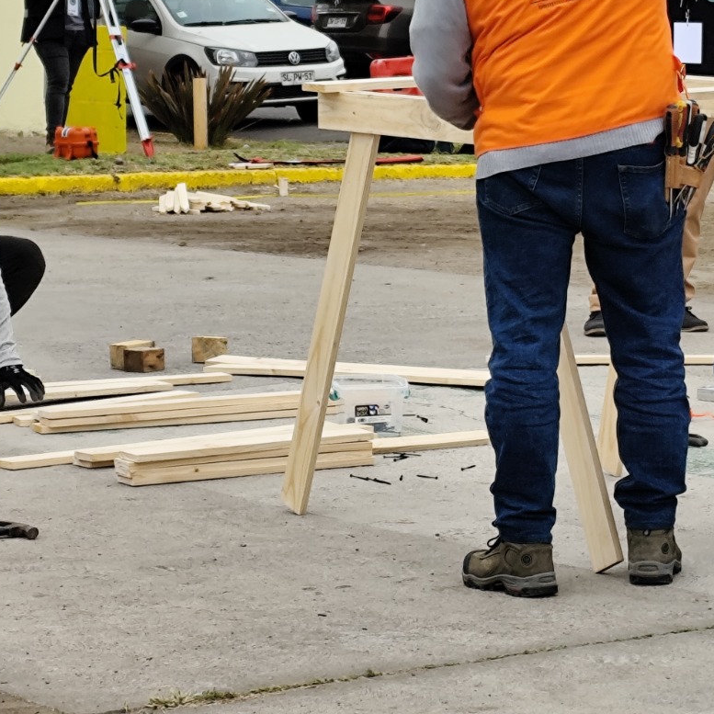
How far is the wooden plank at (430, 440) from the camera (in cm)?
747.3
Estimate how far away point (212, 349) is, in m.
9.273
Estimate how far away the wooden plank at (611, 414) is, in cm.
707.0
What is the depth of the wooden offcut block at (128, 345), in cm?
914.1
